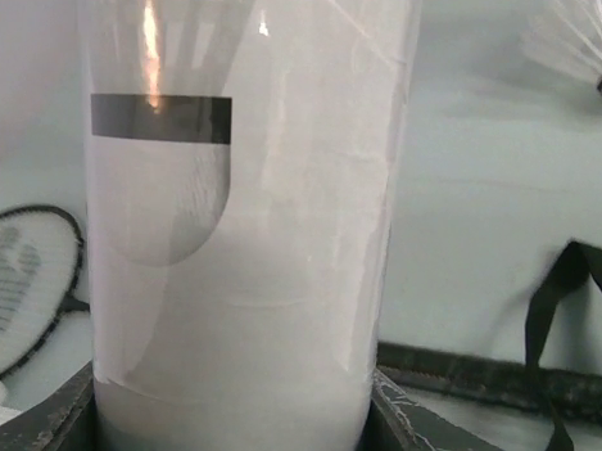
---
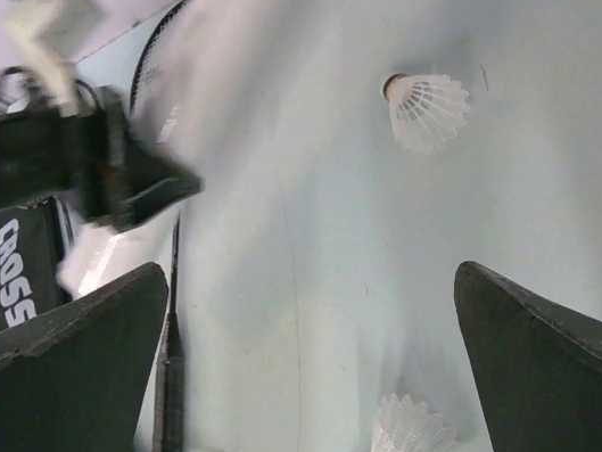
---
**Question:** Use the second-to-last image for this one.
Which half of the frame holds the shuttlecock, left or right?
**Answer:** left

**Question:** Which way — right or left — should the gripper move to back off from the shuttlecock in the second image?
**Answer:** left

